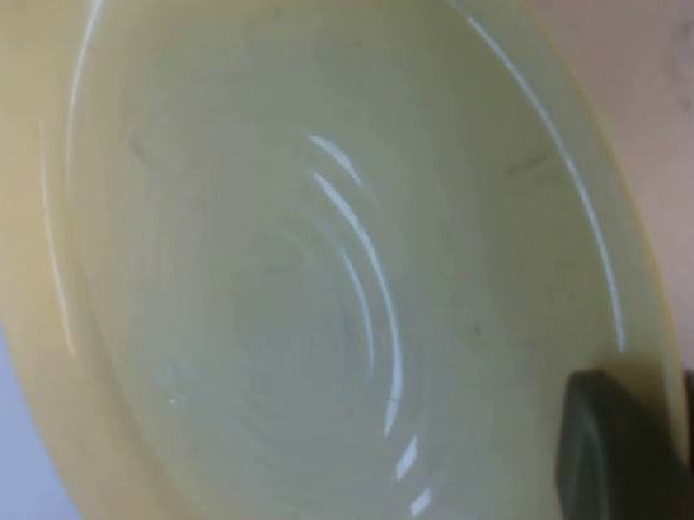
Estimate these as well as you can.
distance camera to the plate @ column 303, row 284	17.4cm
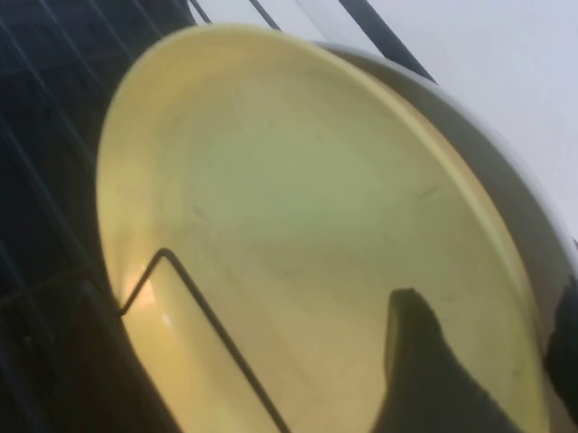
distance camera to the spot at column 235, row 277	21.7cm
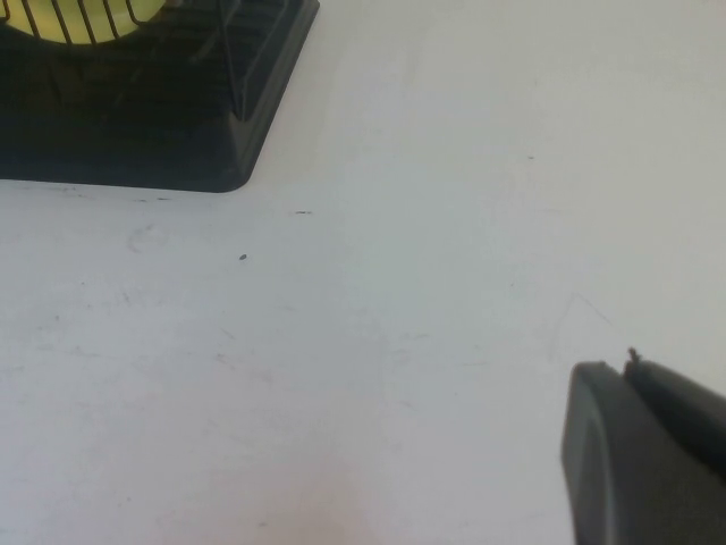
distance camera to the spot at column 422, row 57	52.6cm
